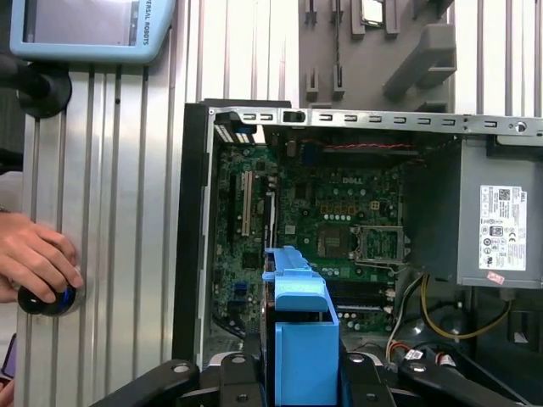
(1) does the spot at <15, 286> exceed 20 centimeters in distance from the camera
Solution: yes
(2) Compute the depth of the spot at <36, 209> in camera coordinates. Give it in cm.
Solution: ~49 centimeters
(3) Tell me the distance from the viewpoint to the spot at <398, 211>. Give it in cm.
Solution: ~45 centimeters
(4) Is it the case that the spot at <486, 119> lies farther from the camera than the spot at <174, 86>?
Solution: no
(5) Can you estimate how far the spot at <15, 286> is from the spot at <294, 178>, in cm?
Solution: ~40 centimeters
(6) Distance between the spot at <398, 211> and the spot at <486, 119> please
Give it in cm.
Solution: ~17 centimeters
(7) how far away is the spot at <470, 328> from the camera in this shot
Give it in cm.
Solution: ~45 centimeters
